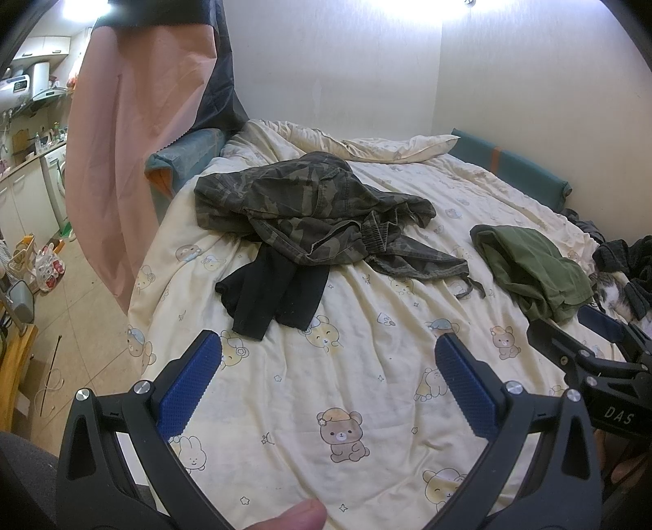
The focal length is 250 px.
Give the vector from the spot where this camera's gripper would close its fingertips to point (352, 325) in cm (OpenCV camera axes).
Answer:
(4.1, 6.0, 23.6)

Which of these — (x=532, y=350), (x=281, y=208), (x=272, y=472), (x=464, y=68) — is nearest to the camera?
(x=272, y=472)

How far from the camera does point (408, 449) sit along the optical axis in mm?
213

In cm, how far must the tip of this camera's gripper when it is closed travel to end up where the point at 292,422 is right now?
18.3

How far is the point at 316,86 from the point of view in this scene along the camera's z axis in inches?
52.30

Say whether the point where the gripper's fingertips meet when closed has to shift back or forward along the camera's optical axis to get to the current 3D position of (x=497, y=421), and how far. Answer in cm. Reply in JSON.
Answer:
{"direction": "back", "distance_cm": 7.8}

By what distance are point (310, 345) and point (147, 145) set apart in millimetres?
640

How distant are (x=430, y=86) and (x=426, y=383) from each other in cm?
196.6

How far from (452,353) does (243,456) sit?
0.236m

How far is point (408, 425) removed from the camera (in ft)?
0.788

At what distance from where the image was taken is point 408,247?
1.639 ft

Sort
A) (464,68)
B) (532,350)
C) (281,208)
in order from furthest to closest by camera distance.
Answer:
1. (464,68)
2. (281,208)
3. (532,350)

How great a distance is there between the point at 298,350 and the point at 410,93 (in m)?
1.858

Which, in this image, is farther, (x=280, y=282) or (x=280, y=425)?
(x=280, y=282)

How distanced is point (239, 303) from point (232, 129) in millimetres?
930

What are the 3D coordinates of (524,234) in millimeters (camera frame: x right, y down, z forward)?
(493, -68, 477)

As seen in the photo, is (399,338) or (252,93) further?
(252,93)

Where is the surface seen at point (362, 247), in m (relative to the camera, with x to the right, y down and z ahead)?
(0.070, -0.027, 0.470)

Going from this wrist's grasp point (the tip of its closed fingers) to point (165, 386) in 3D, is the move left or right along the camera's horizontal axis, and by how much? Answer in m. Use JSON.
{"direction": "left", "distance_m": 0.055}

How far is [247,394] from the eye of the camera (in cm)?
25.7

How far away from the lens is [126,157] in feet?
1.547

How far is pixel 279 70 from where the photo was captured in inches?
47.83

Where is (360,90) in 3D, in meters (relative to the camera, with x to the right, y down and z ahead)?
(0.230, -1.150, 1.390)

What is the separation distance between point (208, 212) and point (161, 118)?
343mm

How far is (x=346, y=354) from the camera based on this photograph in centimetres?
32.5

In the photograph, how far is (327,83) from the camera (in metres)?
1.331

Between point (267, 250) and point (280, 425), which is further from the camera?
point (267, 250)
